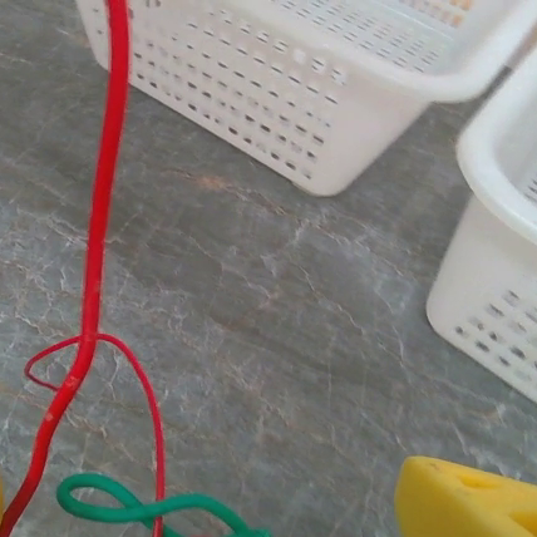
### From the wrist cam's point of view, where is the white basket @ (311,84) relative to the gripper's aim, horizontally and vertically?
Right 5.2cm; up 6.2cm

